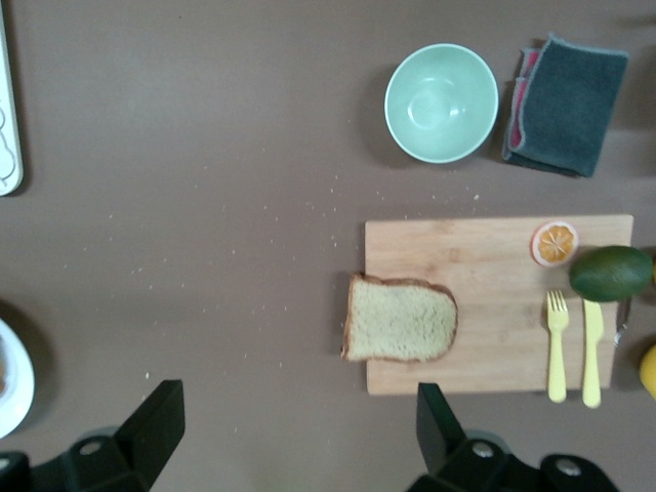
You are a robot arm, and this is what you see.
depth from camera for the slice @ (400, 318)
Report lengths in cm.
I'd estimate 49.8 centimeters.
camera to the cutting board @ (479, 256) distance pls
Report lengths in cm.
The camera is 49.7 centimeters from the cutting board @ (479, 256).
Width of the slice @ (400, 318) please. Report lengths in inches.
5.4 inches or so.
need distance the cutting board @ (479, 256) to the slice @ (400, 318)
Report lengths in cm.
approx 12.6 centimeters
